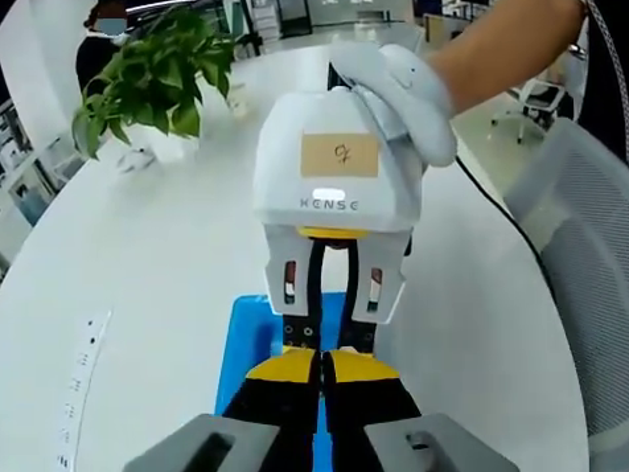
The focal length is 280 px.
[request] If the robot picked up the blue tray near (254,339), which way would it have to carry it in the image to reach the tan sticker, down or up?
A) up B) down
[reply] A)
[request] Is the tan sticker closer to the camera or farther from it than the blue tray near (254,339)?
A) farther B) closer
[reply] B)
